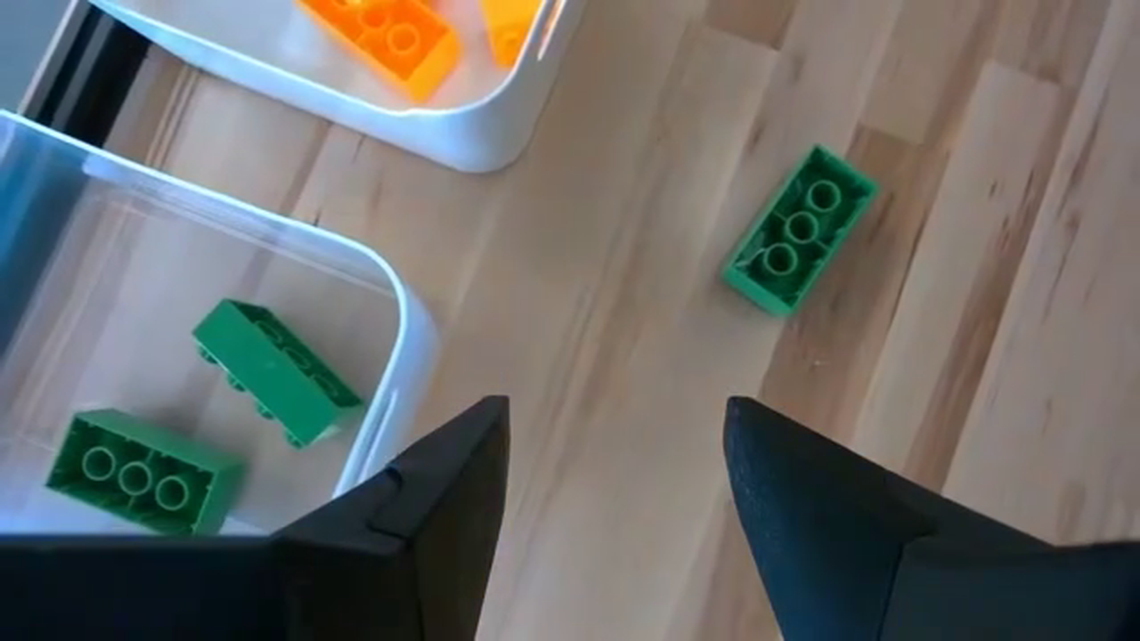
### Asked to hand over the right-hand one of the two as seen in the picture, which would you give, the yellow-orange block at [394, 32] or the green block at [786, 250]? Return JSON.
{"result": "the green block"}

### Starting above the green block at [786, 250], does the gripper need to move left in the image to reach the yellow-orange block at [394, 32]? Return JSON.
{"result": "yes"}

